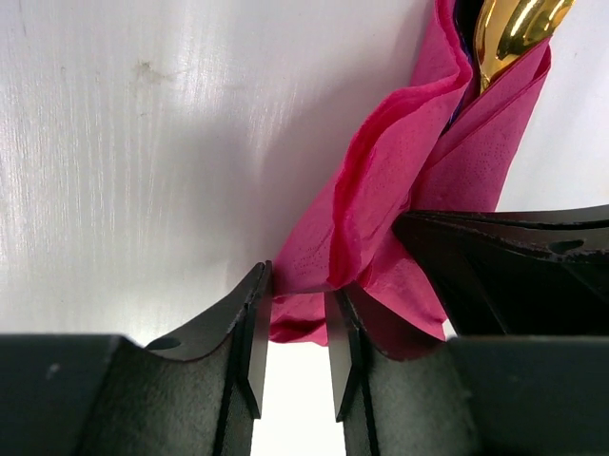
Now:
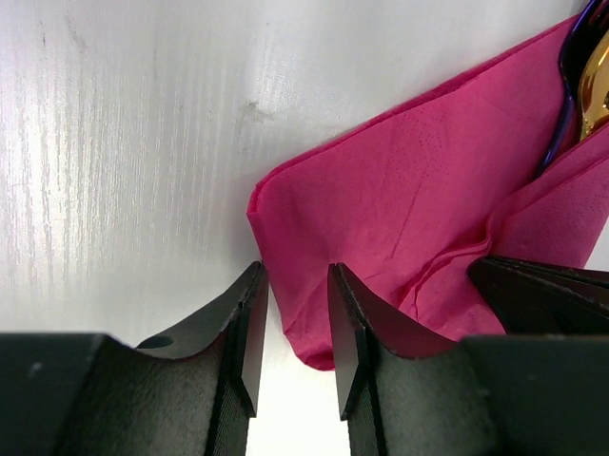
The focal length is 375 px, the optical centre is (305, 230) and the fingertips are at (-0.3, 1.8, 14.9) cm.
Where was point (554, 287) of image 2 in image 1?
[464, 230]
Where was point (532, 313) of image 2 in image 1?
[447, 260]
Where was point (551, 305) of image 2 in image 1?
[462, 249]
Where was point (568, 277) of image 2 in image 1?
[477, 220]
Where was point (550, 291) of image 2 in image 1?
[461, 234]
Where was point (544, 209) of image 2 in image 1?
[455, 161]
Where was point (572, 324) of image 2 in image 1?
[482, 262]
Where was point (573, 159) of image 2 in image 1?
[475, 111]
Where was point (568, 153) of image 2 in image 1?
[470, 106]
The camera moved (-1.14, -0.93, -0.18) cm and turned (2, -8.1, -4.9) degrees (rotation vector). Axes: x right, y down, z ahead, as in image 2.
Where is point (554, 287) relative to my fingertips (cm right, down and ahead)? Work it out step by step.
Match in image 1: (464, 230)
Lens distortion: small, but the shift is too small to rely on once the turn is undone
Depth ≈ 13.9 cm
Right of the camera ≈ 9.4 cm
Down from the camera ≈ 2.2 cm
From the fingertips = (right, down, depth) - fingertips = (9.4, 2.2, 13.9) - (-0.3, 1.8, 14.9) = (9.7, 0.4, -1.0) cm
Would closing now pinch that exact spot? no
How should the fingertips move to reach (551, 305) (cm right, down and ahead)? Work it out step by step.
Match in image 1: (462, 249)
Lens distortion: small, but the shift is too small to rely on once the turn is undone
Depth ≈ 14.2 cm
Right of the camera = (x - centre x) × depth / focal length = (551 - 305) × 14.2 / 375 = 9.3 cm
Down from the camera = (y - centre y) × depth / focal length = (305 - 230) × 14.2 / 375 = 2.8 cm
From the fingertips = (right, down, depth) - fingertips = (9.3, 2.8, 14.2) - (-0.3, 1.8, 14.9) = (9.6, 1.0, -0.7) cm
Would closing now pinch that exact spot? no
